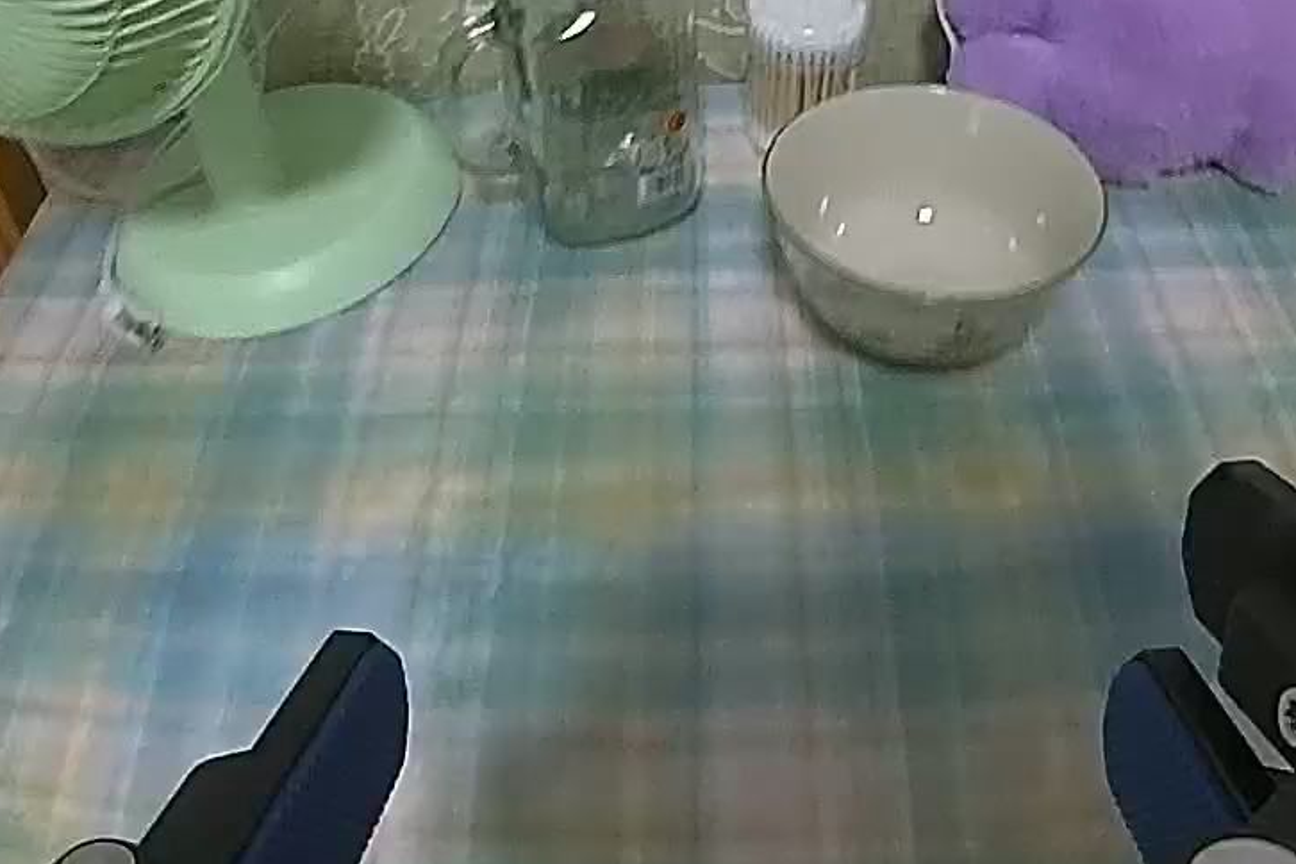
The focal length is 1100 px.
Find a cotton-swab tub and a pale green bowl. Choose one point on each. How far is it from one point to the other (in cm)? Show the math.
Cotton-swab tub: pixel (805, 47), depth ≈ 46.3 cm
Pale green bowl: pixel (936, 222), depth ≈ 43.5 cm
Gap across the image ≈ 9.5 cm
Depth gap = 46.3 - 43.5 = 2.8 cm
Straight-line distance = sqrt(gap across the image^2 + depth gap^2) = sqrt(9.5^2 + 2.8^2) = 9.9 cm
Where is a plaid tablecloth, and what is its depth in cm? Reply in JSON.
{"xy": [668, 538], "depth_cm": 36.9}
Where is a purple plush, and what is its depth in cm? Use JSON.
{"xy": [1168, 38], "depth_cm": 46.1}
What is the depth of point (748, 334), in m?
0.436
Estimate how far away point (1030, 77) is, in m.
0.481
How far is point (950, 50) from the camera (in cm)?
51.3
